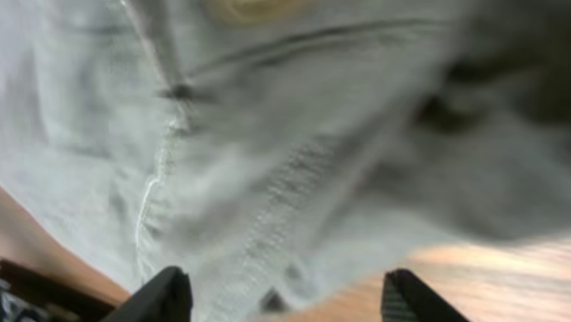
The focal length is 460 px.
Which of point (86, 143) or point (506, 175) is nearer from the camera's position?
point (506, 175)

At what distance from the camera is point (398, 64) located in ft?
0.369

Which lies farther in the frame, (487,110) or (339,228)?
(339,228)

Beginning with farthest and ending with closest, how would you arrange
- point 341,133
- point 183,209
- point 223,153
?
point 183,209, point 223,153, point 341,133

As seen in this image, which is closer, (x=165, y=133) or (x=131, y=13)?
(x=131, y=13)

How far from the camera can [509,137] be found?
113mm

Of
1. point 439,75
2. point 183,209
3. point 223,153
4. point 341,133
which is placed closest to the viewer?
point 439,75

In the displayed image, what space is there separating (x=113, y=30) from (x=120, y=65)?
0.014m

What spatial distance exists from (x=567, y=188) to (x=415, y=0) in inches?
2.38

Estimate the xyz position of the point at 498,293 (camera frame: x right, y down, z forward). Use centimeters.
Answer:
(7.2, 4.4, 15.9)

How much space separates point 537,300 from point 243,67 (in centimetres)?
12.1

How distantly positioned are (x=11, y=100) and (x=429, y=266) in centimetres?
20.4

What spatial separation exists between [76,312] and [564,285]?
42.9 cm

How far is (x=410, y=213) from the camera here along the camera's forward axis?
148 millimetres

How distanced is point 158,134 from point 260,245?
6.1 centimetres

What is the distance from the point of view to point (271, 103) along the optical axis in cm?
14.1

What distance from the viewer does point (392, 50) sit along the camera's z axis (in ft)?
0.363

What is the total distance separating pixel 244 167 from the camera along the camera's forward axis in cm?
16.6

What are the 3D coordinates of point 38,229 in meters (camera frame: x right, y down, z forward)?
(-0.196, 0.054, 0.366)

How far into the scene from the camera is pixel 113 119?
18.6 centimetres

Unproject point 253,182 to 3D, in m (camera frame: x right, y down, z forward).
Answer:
(-0.012, 0.008, 0.170)

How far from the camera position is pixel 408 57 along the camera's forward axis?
0.110 metres

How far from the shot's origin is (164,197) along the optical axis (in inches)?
8.03
